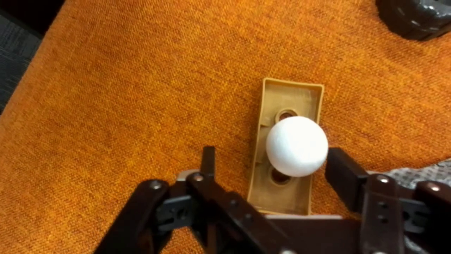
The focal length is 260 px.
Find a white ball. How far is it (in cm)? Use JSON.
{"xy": [296, 146], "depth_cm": 15.0}
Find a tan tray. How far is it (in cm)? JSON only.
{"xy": [291, 95], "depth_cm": 18.6}
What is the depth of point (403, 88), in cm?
18.6
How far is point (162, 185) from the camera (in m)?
0.11
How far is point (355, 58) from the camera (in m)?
0.19
